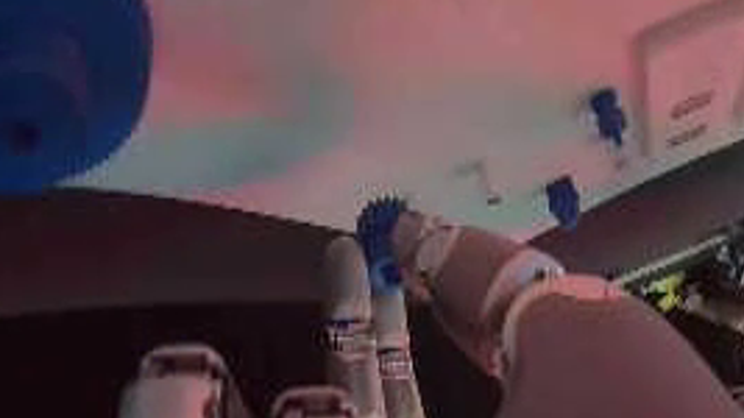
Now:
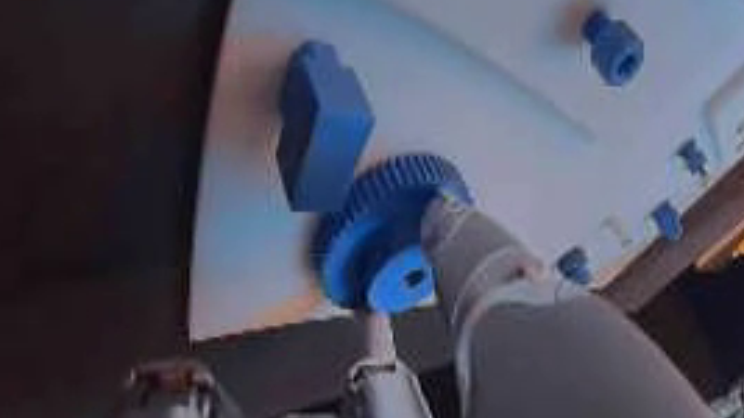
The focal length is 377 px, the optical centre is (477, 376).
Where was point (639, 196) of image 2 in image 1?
[526, 143]
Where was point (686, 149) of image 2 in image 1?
[602, 98]
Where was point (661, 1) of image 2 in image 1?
out of view
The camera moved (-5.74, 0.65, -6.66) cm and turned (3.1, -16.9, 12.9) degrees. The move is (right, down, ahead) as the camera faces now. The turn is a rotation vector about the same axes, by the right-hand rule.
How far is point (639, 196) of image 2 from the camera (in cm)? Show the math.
In image 1: (526, 143)
Lens distortion: too large to triangulate
Depth ≈ 24.0 cm
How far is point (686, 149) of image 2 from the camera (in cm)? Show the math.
In image 1: (602, 98)
Lens distortion: too large to triangulate
Depth ≈ 20.4 cm
